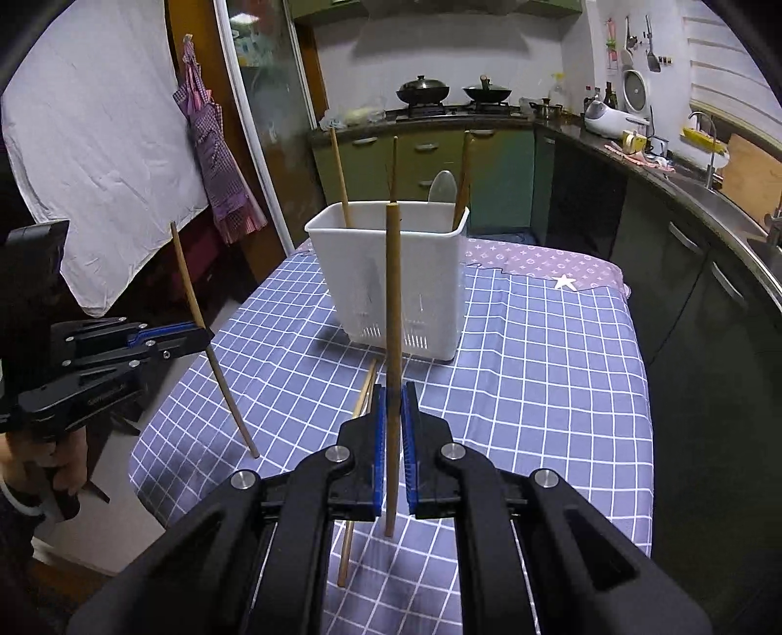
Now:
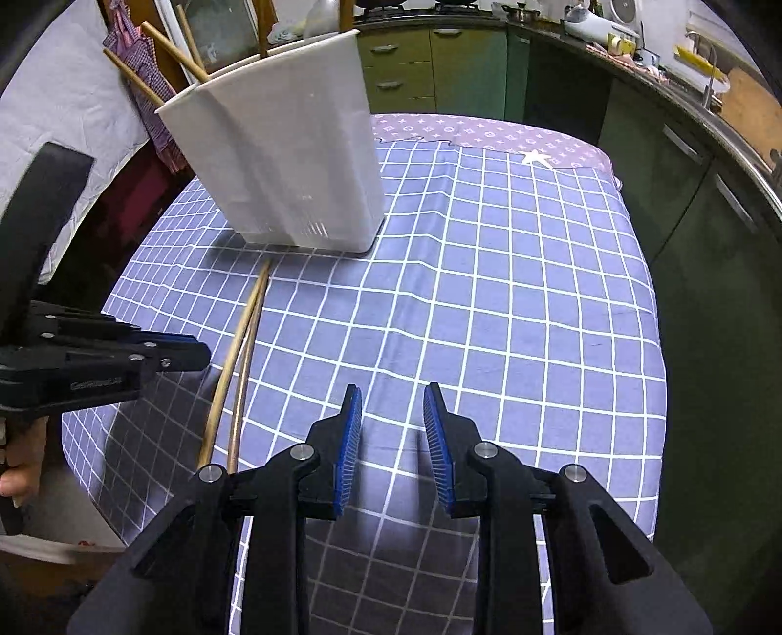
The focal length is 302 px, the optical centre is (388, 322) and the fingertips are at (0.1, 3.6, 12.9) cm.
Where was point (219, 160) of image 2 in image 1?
[356, 284]
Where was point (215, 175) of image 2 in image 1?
[347, 292]
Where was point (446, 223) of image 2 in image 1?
[504, 341]
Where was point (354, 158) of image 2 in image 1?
[457, 301]
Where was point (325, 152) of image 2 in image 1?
[441, 298]
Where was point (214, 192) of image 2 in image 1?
[340, 302]
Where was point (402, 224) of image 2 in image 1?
[474, 341]
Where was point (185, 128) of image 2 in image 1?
[332, 254]
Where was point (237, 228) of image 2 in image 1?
[350, 330]
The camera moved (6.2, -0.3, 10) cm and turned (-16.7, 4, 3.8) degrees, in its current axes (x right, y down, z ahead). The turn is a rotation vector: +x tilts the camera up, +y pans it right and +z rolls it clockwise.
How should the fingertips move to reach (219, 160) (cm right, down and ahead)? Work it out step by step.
Same point in image 1: (356, 284)
Lens distortion: too large to triangulate
Depth by eye ≈ 16.4 cm
Right of the camera ≈ -11.8 cm
Down from the camera ≈ -11.3 cm
From the fingertips = (right, down, depth) − fingertips = (-11.8, -11.3, 16.4) − (0.1, 3.6, 12.9) = (-11.9, -14.9, 3.5) cm
Between the fingers? no
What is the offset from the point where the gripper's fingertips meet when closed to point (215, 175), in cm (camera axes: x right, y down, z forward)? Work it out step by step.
Same point in image 1: (347, 292)
Lens distortion: too large to triangulate
Depth by eye ≈ 17.9 cm
Right of the camera ≈ -12.9 cm
Down from the camera ≈ -11.0 cm
From the fingertips = (right, down, depth) − fingertips = (-12.9, -11.0, 17.9) − (0.1, 3.6, 12.9) = (-13.0, -14.6, 5.0) cm
Between the fingers? no
